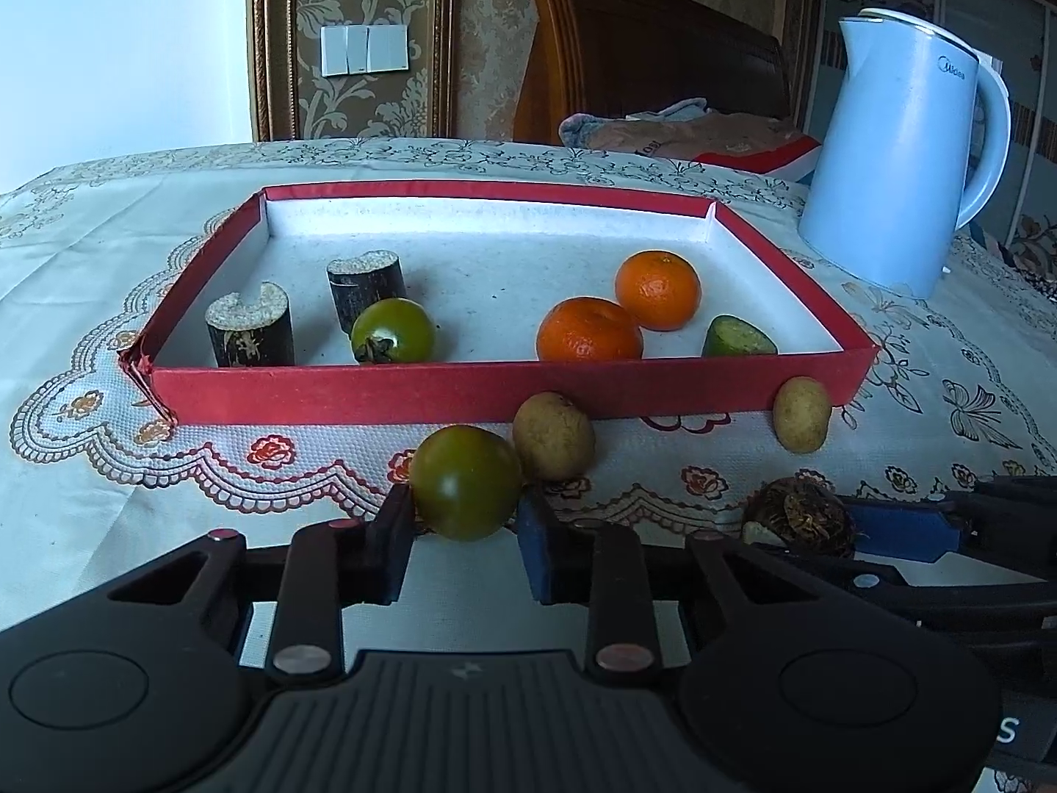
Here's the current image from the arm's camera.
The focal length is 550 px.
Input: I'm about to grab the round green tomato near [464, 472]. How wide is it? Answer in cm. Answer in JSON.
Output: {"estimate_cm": 3.1}
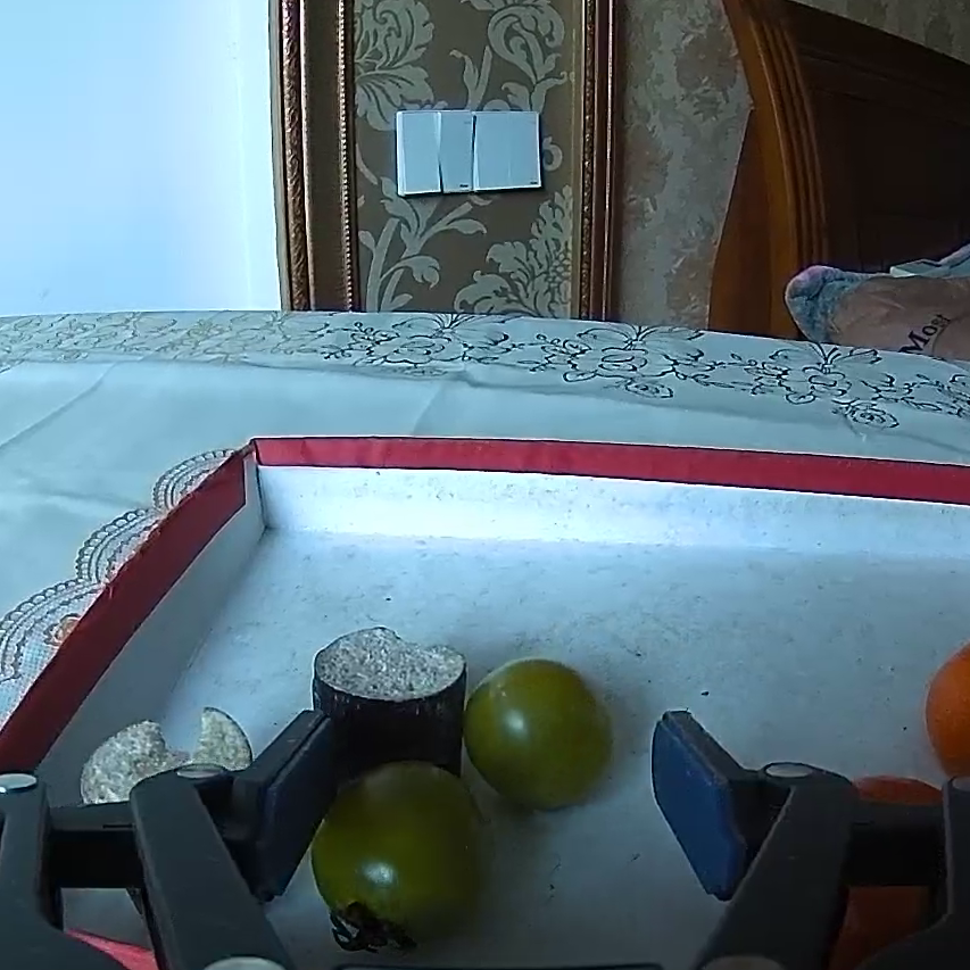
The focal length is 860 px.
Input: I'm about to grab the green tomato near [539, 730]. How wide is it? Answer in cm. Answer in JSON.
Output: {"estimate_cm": 3.3}
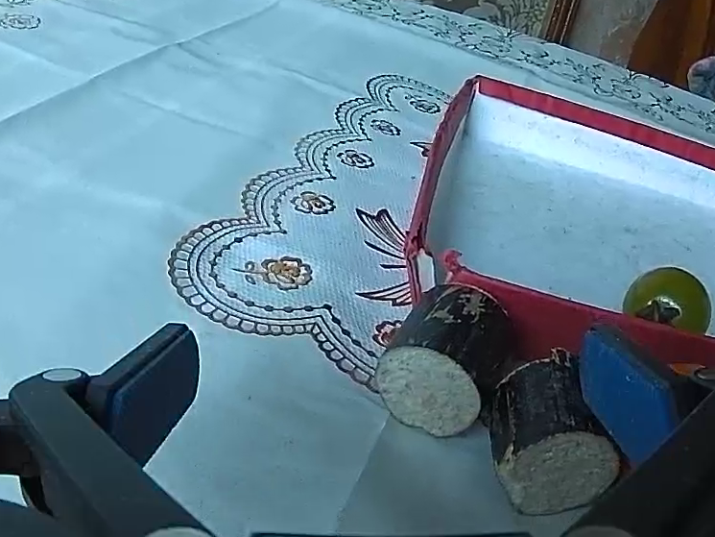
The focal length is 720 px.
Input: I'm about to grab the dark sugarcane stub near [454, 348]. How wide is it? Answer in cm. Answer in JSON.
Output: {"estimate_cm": 3.1}
